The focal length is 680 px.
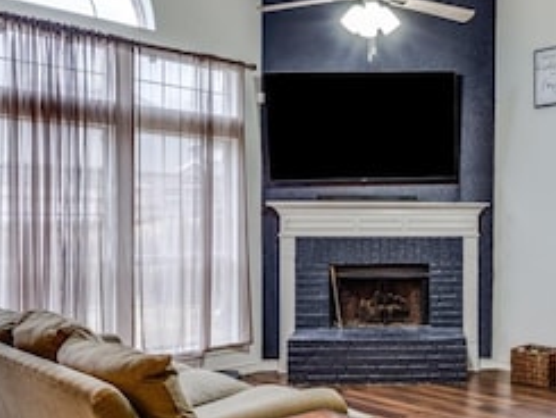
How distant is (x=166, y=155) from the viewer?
581cm

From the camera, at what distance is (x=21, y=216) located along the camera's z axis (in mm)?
5118

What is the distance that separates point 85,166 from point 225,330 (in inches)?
69.6

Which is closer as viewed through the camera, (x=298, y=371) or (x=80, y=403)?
(x=80, y=403)

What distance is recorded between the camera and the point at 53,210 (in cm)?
523

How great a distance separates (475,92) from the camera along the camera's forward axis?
228 inches

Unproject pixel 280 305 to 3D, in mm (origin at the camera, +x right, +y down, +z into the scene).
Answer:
(55, 851, 6138)

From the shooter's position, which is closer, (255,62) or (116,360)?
(116,360)

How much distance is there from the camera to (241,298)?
6171 millimetres

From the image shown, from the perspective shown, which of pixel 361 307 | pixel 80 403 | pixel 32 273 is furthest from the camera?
pixel 361 307

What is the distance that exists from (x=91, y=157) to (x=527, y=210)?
3.40 meters

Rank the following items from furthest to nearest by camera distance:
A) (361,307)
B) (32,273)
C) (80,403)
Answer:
(361,307)
(32,273)
(80,403)

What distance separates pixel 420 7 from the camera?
409 centimetres

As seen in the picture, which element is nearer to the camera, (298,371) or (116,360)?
(116,360)

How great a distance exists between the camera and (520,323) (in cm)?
550

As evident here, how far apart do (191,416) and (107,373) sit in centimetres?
32

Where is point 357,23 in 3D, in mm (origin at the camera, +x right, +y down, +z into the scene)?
(440, -992, 3688)

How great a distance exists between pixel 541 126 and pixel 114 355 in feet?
13.3

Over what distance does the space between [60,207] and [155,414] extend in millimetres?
3030

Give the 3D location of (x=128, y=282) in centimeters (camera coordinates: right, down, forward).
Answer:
(-107, 57, 560)

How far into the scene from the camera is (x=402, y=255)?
19.2ft

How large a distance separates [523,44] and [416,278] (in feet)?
7.33

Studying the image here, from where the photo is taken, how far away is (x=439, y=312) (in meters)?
5.76
